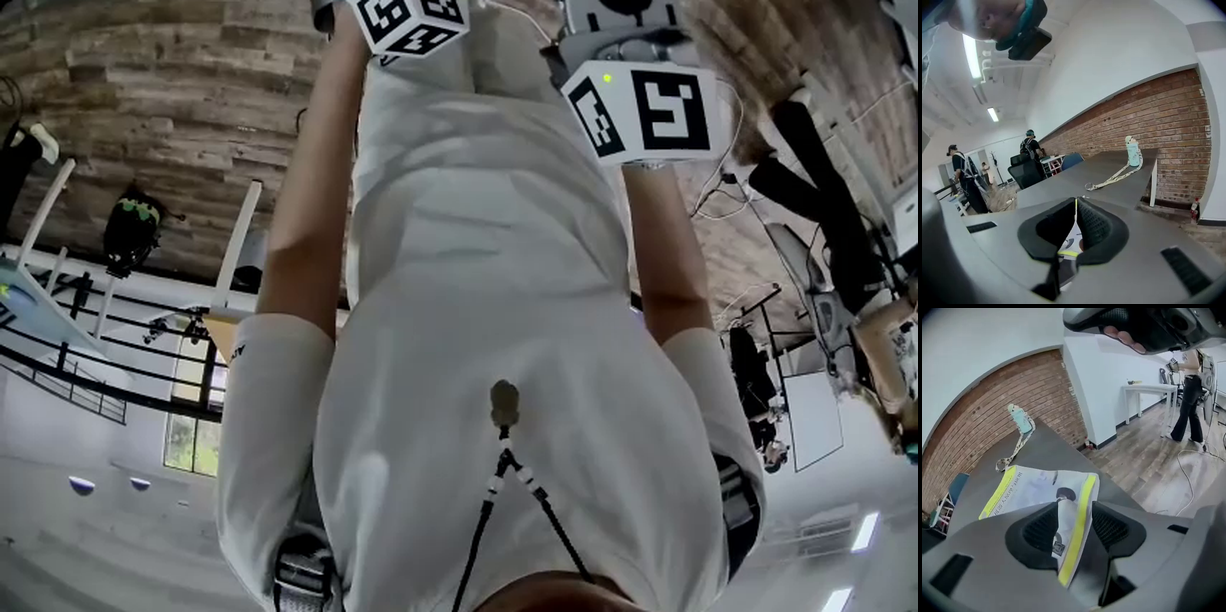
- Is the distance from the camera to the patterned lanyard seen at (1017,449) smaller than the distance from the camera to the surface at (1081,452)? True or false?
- True.
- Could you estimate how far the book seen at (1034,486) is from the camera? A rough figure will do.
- 8 inches.
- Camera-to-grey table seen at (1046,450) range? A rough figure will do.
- 13 inches.
